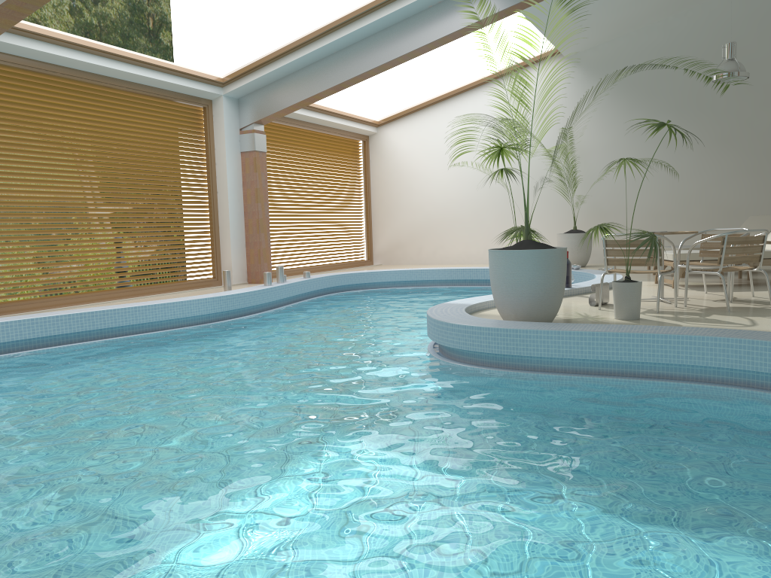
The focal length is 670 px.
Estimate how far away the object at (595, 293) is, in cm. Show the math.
Endpoints: (597, 283), (597, 306)
Actual span ≈ 22.9 cm
Apparent span = 306 - 283 = 23 px
Distance = focal length · actual span / apparent span = 670 · 22.9 / 23 = 667.1 cm
